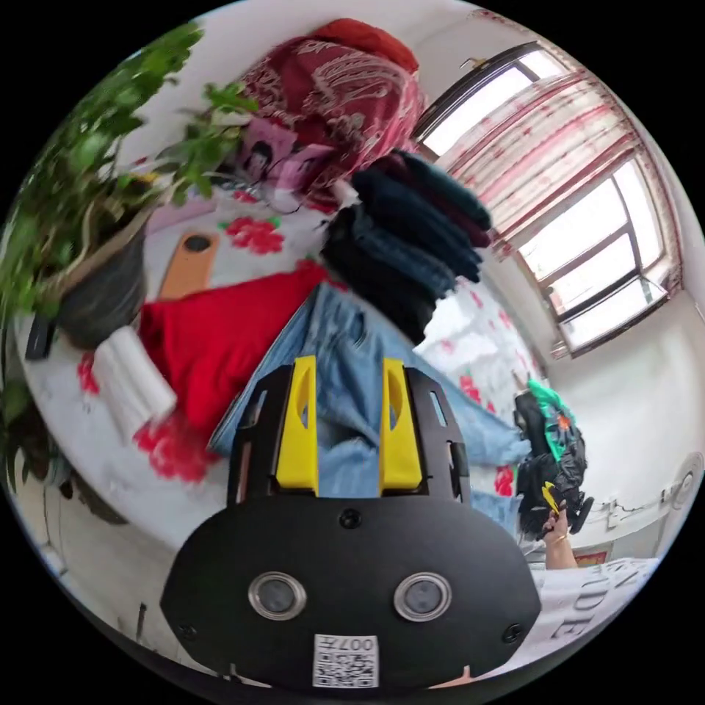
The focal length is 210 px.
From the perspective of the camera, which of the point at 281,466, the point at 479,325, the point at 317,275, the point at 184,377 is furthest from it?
the point at 479,325

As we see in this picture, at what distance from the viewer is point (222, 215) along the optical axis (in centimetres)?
36.5

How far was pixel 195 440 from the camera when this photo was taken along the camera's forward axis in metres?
0.209

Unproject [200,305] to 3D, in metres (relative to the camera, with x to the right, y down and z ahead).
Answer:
(-0.227, -0.077, 0.251)

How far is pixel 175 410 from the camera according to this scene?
209 mm

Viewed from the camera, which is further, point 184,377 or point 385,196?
point 385,196

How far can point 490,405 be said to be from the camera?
71.2 centimetres

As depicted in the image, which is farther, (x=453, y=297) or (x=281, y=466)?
(x=453, y=297)

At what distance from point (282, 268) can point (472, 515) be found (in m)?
0.470

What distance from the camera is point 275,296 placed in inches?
13.55

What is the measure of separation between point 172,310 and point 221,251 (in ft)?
0.636

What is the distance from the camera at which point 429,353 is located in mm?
582

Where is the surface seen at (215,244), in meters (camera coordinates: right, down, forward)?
(-0.275, -0.224, 0.320)

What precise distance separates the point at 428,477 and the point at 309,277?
405 mm

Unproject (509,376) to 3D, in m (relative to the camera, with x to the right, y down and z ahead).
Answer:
(0.913, 0.110, 1.003)

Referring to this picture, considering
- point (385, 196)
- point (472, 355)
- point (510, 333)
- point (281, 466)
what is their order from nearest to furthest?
point (281, 466)
point (385, 196)
point (472, 355)
point (510, 333)

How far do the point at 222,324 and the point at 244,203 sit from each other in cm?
41.1

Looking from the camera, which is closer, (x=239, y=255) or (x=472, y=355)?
(x=239, y=255)

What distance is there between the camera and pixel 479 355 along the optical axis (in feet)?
2.708

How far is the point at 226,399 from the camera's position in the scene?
0.240 m

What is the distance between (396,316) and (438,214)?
0.875 ft

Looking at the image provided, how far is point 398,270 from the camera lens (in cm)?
47.3

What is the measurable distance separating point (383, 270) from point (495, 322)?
1251 millimetres
